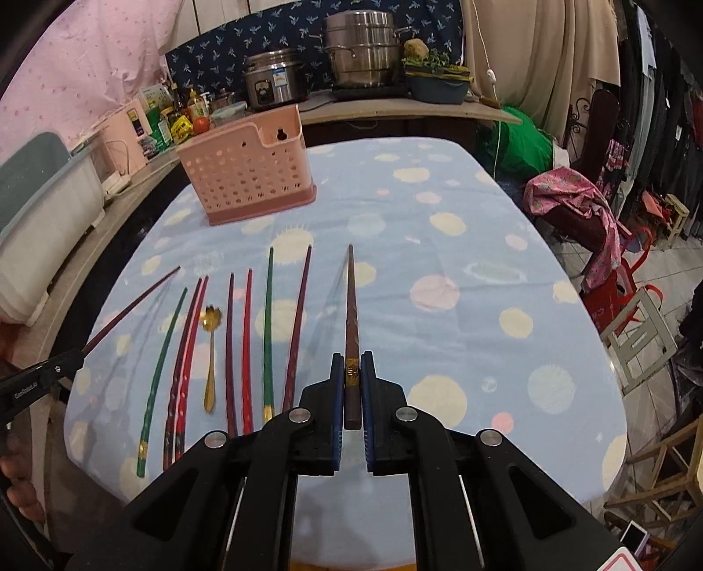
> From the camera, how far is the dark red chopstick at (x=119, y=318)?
That's 11.7 in.
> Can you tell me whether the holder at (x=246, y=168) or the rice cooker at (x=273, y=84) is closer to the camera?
The nearer one is the holder.
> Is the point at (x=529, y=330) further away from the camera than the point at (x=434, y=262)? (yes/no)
No.
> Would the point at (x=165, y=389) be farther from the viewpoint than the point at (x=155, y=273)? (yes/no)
No.
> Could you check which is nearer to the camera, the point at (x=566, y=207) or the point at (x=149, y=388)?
The point at (x=149, y=388) sits closer.
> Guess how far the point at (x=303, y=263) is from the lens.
I'd estimate 12.2 in.
